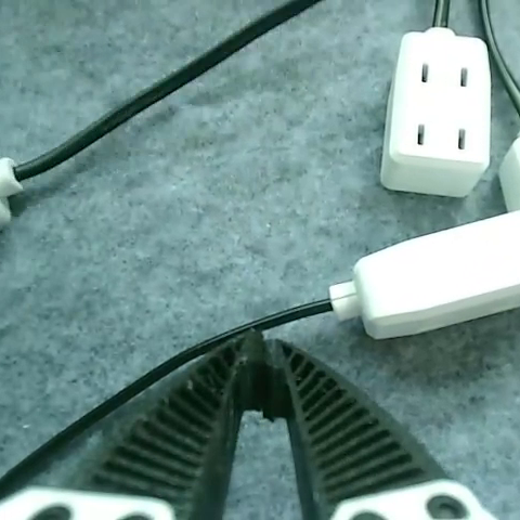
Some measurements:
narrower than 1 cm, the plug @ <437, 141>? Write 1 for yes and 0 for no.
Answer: 0
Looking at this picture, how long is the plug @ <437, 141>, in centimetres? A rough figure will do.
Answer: About 5 cm
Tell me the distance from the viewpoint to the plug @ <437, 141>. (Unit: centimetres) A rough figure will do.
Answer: About 14 cm
